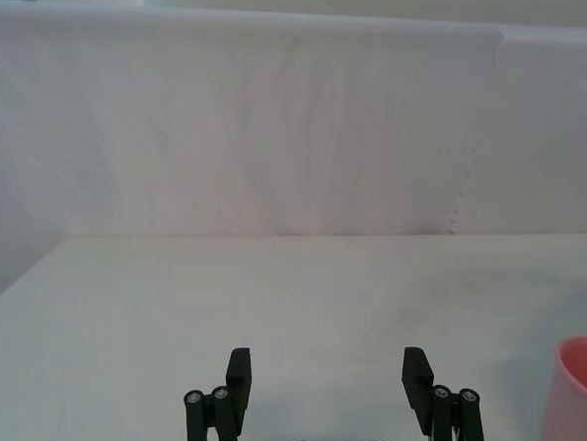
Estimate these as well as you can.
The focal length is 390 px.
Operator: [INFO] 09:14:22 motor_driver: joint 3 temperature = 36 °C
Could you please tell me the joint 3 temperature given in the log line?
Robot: 36 °C
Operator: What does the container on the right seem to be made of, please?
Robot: It looks like plastic.
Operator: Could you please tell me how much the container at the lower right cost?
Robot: Sorry, the photo can't show its price.
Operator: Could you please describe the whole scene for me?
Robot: The view looks over a plain, pale surface with a whitish, slightly wrinkled sheet-like backdrop behind it. Two black gripper fingers reach in from the bottom edge, and part of a pinkish-red, open-topped container shows at the lower right.
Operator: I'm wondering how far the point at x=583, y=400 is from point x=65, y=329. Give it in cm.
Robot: approximately 43.8 cm
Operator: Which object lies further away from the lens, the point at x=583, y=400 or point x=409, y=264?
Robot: point x=409, y=264
